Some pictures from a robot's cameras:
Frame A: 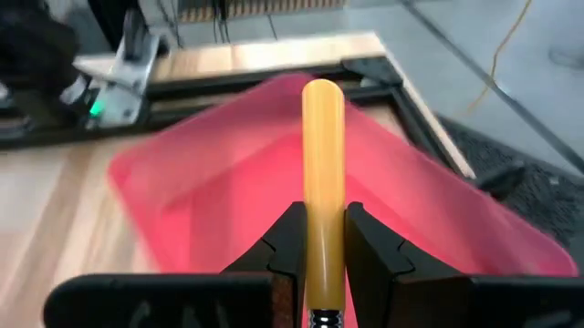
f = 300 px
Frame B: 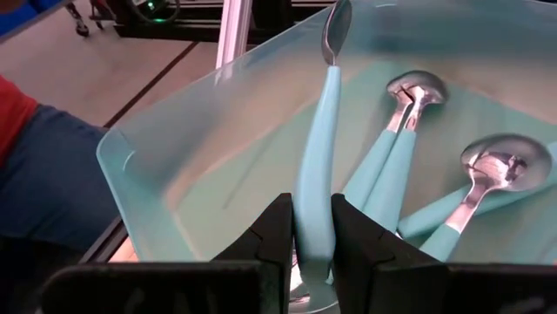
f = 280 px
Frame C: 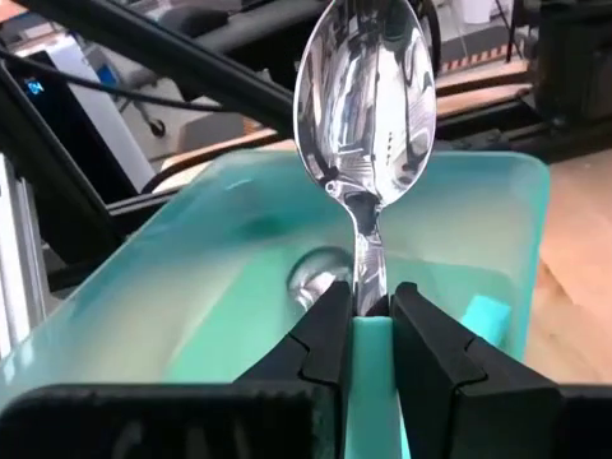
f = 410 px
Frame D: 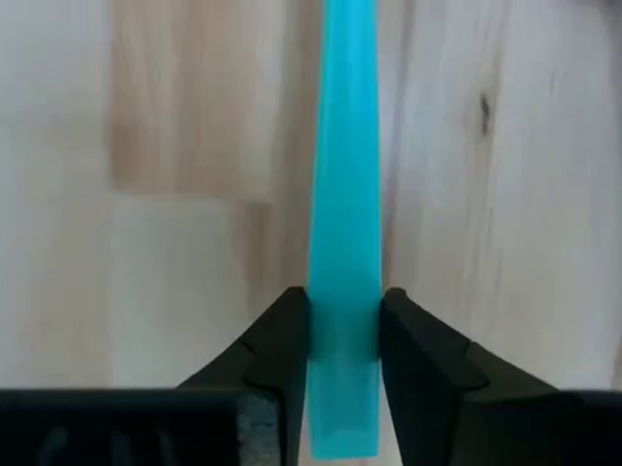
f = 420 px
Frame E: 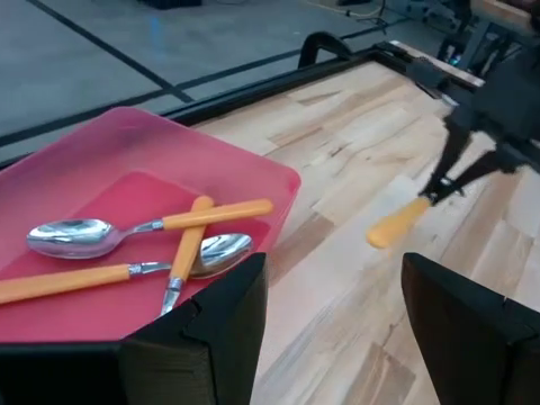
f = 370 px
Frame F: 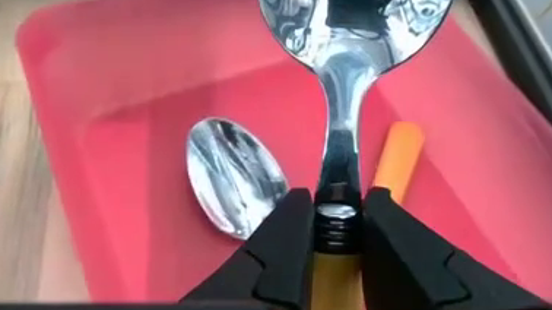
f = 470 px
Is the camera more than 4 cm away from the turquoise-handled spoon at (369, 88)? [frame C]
Yes
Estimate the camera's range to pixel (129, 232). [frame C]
It's roughly 33.4 cm from the lens.
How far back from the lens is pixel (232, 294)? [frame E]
It's roughly 7.7 cm from the lens.
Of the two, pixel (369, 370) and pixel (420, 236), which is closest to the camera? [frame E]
Looks like pixel (369, 370).
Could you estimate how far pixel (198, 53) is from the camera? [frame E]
It's roughly 262.6 cm from the lens.
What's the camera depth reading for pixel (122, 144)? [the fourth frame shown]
I'd estimate 10.5 cm.
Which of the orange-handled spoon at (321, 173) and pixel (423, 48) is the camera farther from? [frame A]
Pixel (423, 48) is deeper.
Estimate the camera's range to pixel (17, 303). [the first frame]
Depth: 21.7 cm.
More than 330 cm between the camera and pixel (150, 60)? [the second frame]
No
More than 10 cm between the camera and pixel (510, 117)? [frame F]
Yes
